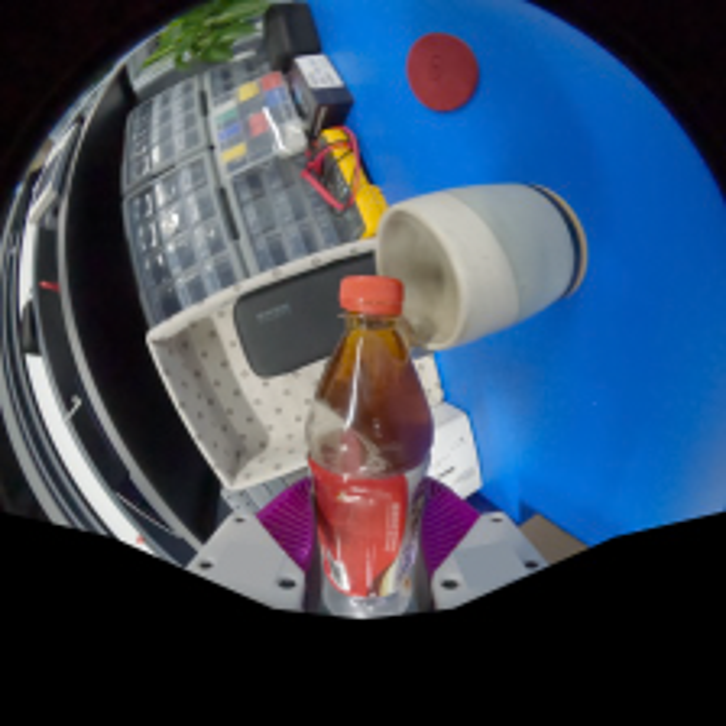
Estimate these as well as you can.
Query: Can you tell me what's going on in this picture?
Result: A gripper with purple pads holds a red-capped bottle of brown drink near a cup on its side, a pale basket and some clear storage drawers.
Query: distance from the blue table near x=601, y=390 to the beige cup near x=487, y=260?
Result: Roughly 0.132 m
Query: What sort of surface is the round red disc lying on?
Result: A plain blue surface
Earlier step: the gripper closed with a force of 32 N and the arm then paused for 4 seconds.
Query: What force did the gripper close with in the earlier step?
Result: The gripper closed with a force of 32 N.
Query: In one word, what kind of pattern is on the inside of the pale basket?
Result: Dots
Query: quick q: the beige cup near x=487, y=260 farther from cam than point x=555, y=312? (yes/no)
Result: No
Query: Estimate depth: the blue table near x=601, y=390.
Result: Roughly 0.138 m
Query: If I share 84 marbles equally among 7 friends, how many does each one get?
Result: Each friend gets 12 marbles.
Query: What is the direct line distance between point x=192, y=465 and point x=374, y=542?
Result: Roughly 0.479 m
